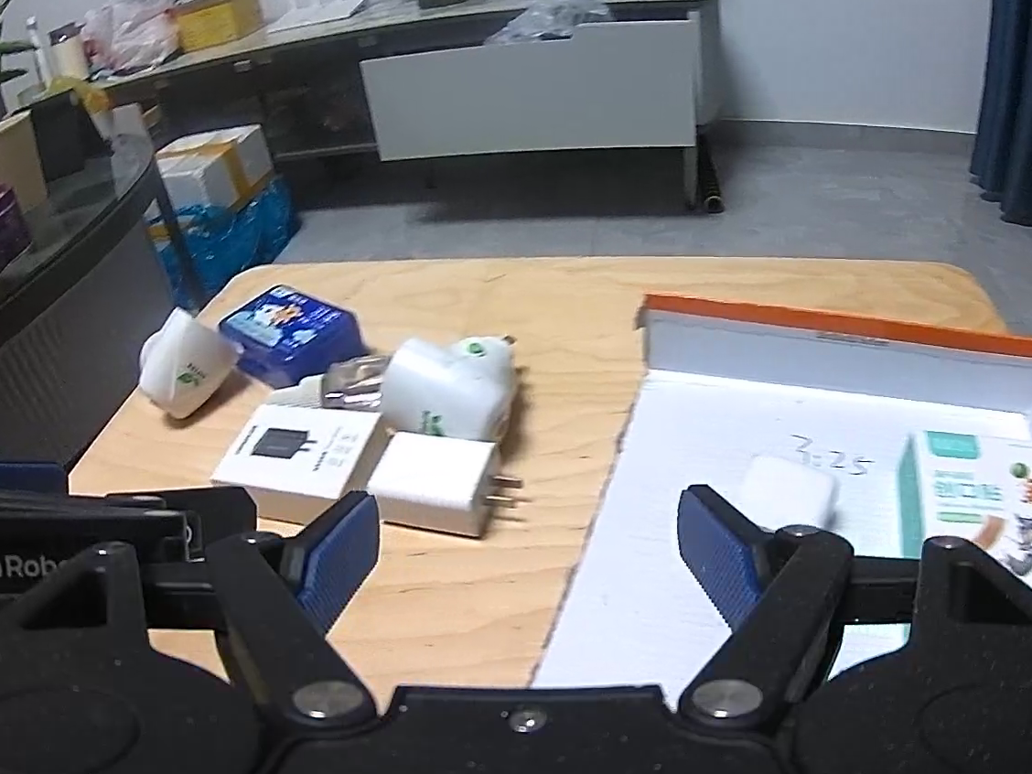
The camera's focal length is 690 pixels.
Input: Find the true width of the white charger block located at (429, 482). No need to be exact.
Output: To grasp the white charger block located at (429, 482), the gripper must open about 6 cm.
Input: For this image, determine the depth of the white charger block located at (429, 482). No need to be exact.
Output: The z-distance from the camera to the white charger block located at (429, 482) is 29 cm.
